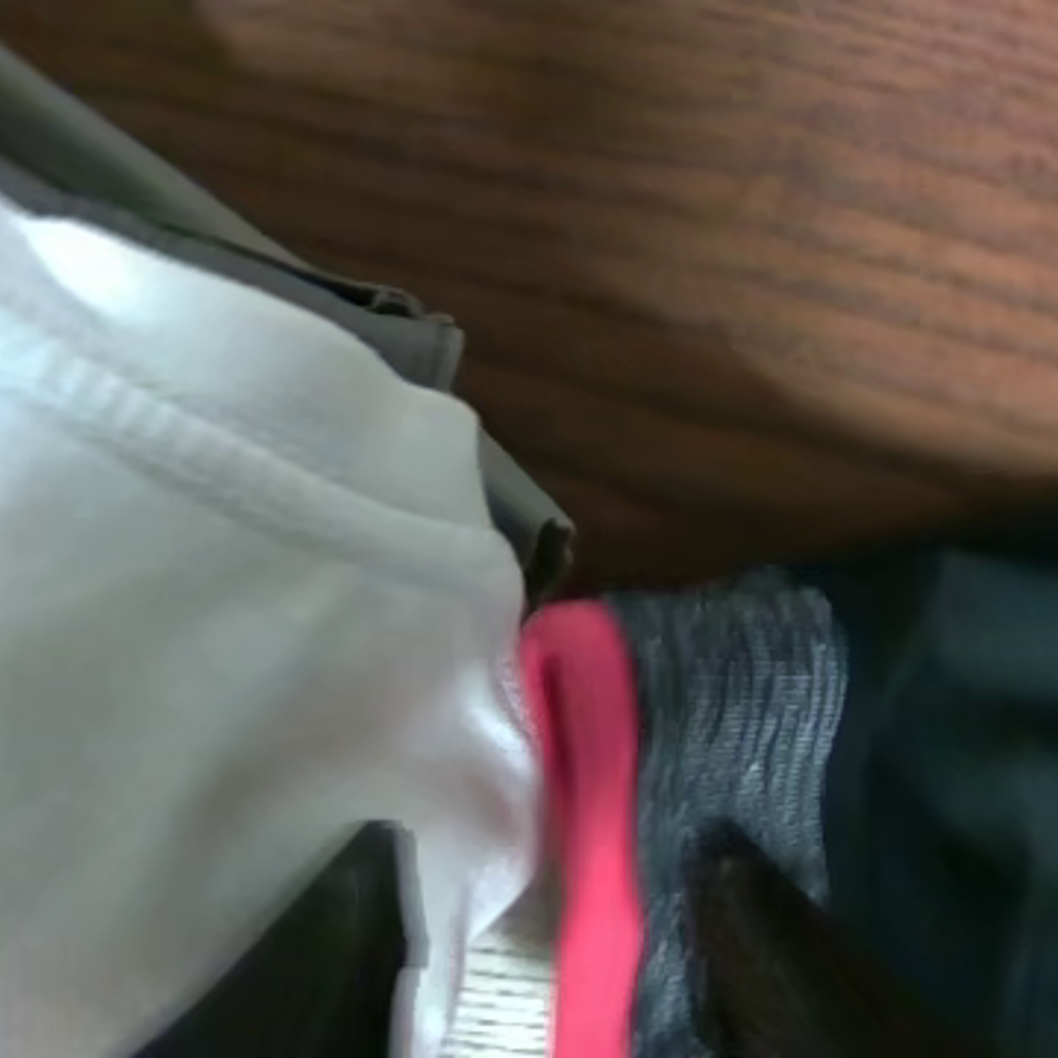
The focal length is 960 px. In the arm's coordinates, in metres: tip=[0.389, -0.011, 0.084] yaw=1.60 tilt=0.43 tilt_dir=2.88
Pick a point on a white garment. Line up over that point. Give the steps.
White garment: at (63, 574)
Going straight down, the gripper lands at: (485, 686)
Offset right in the picture ≈ -0.044 m
Offset up in the picture ≈ 0.030 m
Picture right, in the arm's axes = (cos(yaw), sin(yaw)) = (cos(1.60), sin(1.60)) = (-0.029, 1.000)
Picture up, in the arm's axes = (-sin(yaw), cos(yaw)) = (-1.000, -0.029)
Move = offset right × picture right + offset up × picture up = -0.044 × (-0.029, 1.000) + 0.030 × (-1.000, -0.029) = (-0.029, -0.045) m
Target = tip + move = (0.389, -0.011) + (-0.029, -0.045) = (0.360, -0.056) m
Length of the move = √((-0.029)² + (-0.045)²) = 0.054 m
Lined up before the move (within 0.02 m)? 0.054 ≥ 0.02, so no
